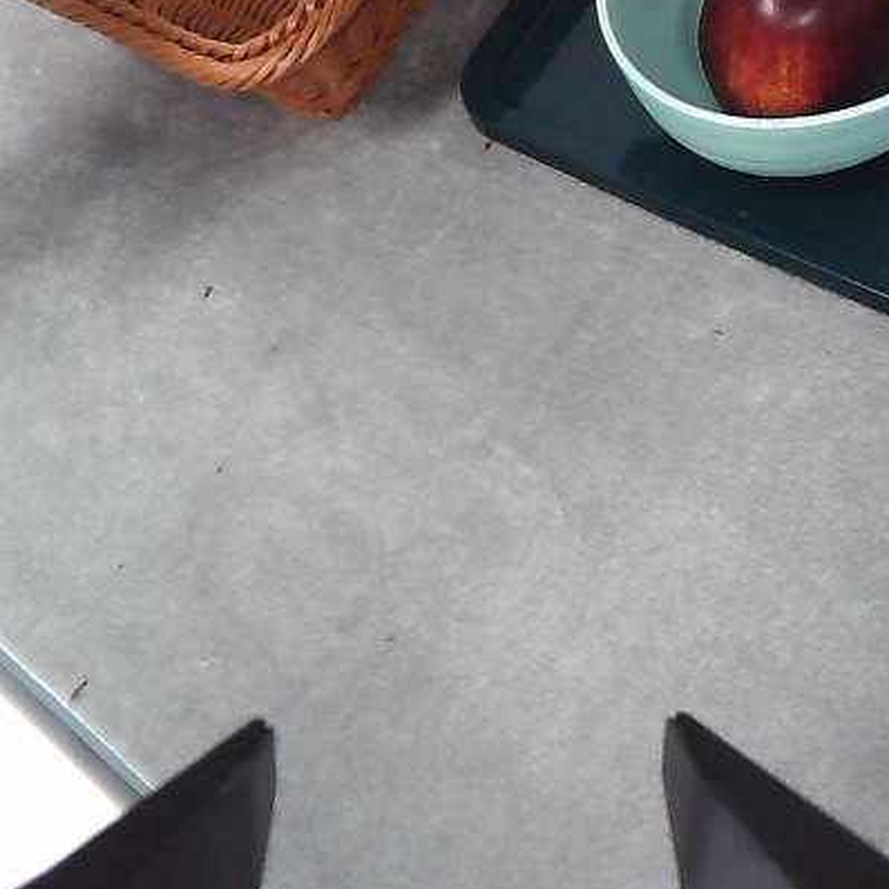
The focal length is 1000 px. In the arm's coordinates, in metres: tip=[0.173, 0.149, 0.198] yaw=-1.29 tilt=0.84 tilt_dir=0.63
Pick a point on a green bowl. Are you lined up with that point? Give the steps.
Green bowl: at (648, 14)
Where the gripper would land if it went straight down: (690, 858)
Gap right in the image ≈ 0.015 m (measured in the arm's xy plane; from this camera angle, the point appears left of the landing spot)
Gap up in the image ≈ 0.251 m
Image right, in the arm's axes = (cos(yaw), sin(yaw)) = (cos(-1.29), sin(-1.29)) = (0.277, -0.961)
Image up, in the arm's axes = (-sin(yaw), cos(yaw)) = (0.961, 0.277)
Move = gap right * image right + gap up * image up = 0.015 * (0.277, -0.961) + 0.251 * (0.961, 0.277) = (0.245, 0.055) m
Goal = tip + move = (0.173, 0.149) + (0.245, 0.055) = (0.418, 0.204) m
Length of the move = sqrt(0.245^2 + 0.055^2) = 0.251 m
Lined up (within 0.02 m)? 0.251 >= 0.02, so no
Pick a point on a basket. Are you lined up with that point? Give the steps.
Basket: at (304, 41)
Where the gripper would land if it went straight down: (690, 858)
Gap right in the image ≈ -0.095 m
Gap up in the image ≈ 0.253 m
Image right, in the arm's axes = (cos(yaw), sin(yaw)) = (cos(-1.29), sin(-1.29)) = (0.277, -0.961)
Image up, in the arm's axes = (-sin(yaw), cos(yaw)) = (0.961, 0.277)
Move = gap right * image right + gap up * image up = -0.095 * (0.277, -0.961) + 0.253 * (0.961, 0.277) = (0.217, 0.161) m
Goal = tip + move = (0.173, 0.149) + (0.217, 0.161) = (0.390, 0.310) m
Length of the move = sqrt(0.217^2 + 0.161^2) = 0.270 m
Lined up (within 0.02 m)? 0.270 >= 0.02, so no
